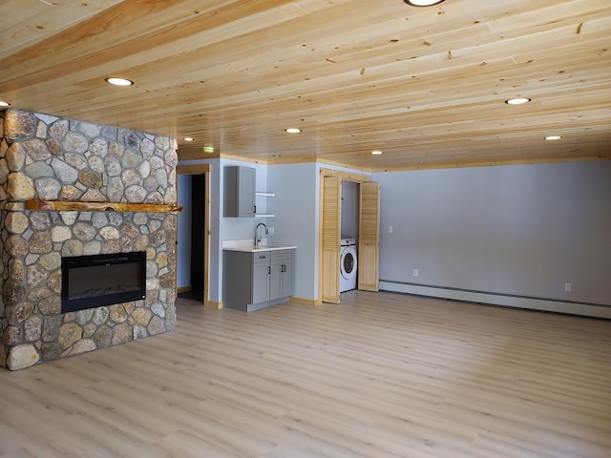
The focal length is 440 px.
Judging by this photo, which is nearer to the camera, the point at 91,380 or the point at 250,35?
the point at 250,35

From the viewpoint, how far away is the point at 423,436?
2736 mm

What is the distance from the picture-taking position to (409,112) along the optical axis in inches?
137

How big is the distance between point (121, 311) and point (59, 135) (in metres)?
1.81

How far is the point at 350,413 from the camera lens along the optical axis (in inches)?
120

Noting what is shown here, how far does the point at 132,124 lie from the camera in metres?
4.26

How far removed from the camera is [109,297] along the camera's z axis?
14.6 ft

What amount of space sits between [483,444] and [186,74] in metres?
2.83

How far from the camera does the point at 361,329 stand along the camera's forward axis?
528 centimetres

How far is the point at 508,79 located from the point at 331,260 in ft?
14.4

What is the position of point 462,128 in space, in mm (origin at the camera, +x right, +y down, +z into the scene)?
(1468, -942, 4141)

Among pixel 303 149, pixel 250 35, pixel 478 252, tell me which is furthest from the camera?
pixel 478 252

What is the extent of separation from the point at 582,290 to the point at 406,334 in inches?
112

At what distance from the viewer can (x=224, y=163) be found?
635 cm

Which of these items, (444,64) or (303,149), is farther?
(303,149)

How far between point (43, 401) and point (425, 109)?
352 centimetres

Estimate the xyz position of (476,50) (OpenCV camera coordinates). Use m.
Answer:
(0.85, -0.89, 2.19)

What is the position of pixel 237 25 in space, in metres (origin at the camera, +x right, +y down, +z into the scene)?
(-0.30, -0.89, 1.94)

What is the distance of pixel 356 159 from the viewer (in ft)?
21.8

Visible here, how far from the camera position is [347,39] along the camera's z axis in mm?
2078

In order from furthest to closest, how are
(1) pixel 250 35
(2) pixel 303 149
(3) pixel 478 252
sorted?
1. (3) pixel 478 252
2. (2) pixel 303 149
3. (1) pixel 250 35

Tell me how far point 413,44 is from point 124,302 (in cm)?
381

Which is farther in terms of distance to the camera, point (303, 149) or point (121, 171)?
point (303, 149)
